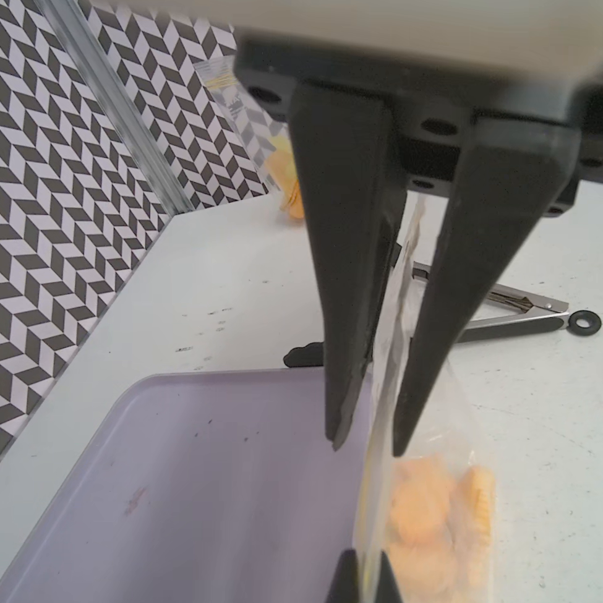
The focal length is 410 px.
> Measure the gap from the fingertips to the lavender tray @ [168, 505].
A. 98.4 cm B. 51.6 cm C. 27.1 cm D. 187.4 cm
C.
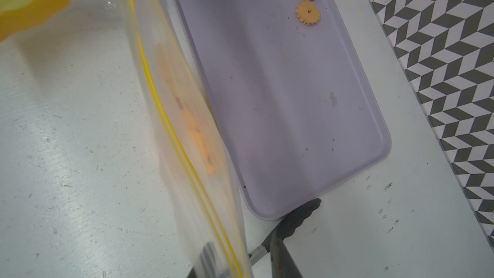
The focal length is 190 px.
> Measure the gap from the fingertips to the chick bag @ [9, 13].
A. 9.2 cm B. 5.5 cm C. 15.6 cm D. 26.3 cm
D.
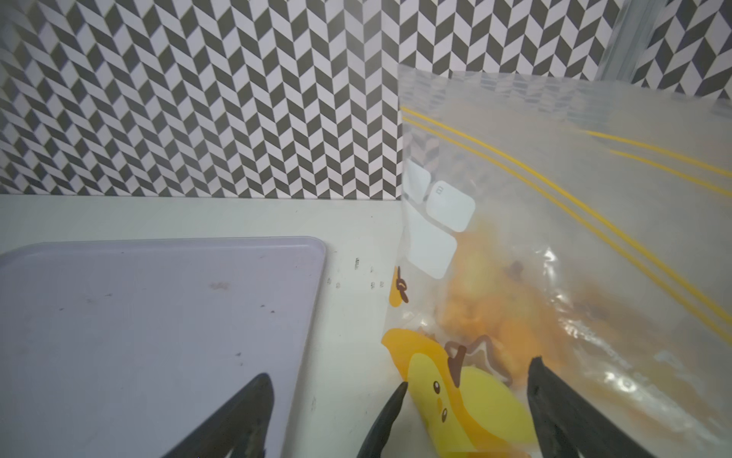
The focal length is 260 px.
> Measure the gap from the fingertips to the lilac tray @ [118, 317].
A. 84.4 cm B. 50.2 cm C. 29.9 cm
C.
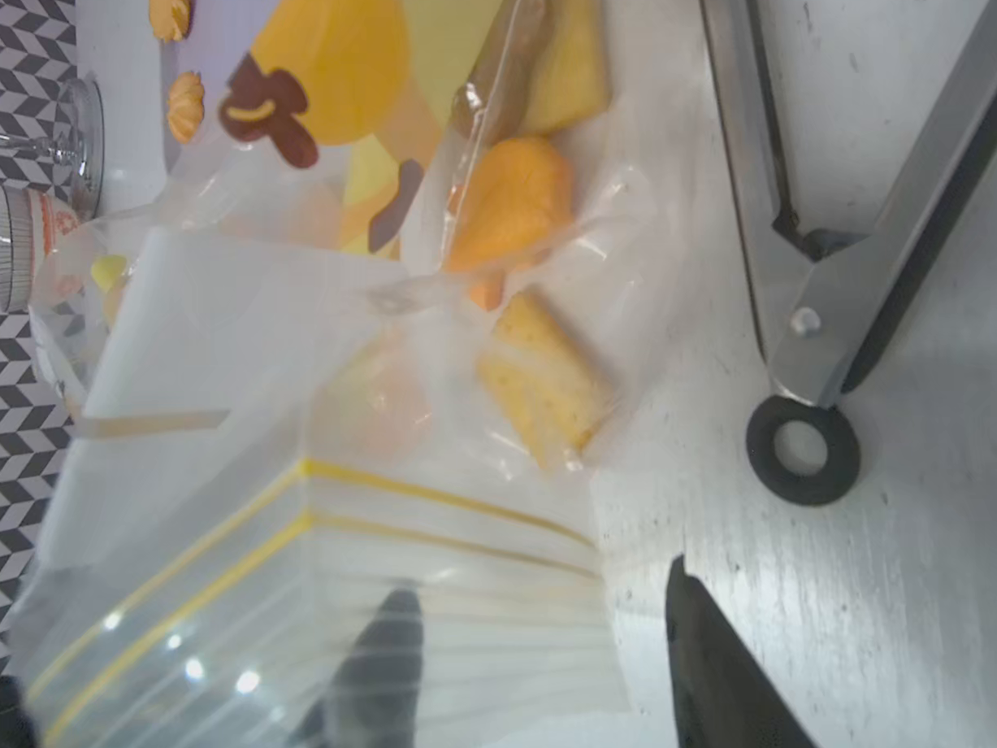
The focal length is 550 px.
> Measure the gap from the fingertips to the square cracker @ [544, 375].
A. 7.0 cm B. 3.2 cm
A.
